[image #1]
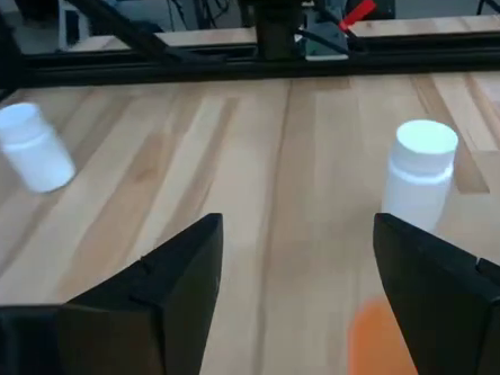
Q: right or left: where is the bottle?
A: left
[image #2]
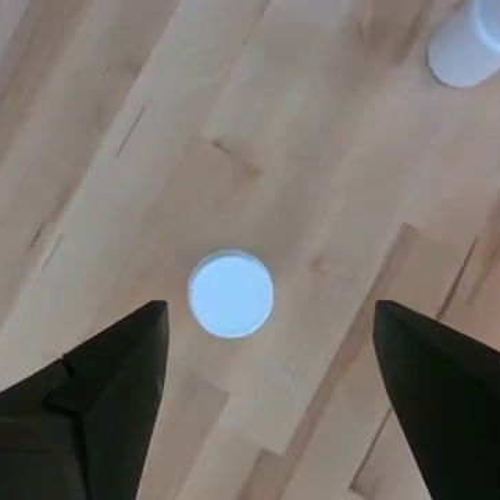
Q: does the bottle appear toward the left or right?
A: right
